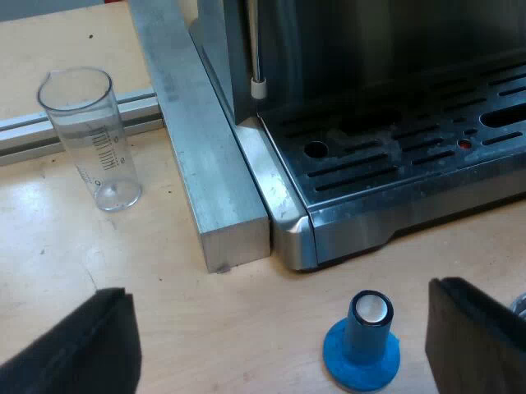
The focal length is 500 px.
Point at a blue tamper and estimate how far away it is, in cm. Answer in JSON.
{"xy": [360, 348], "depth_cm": 30.5}
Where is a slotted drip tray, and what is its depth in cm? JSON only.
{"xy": [371, 141], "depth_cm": 39.7}
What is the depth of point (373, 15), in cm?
39.1
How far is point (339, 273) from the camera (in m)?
0.39
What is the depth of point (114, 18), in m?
0.64
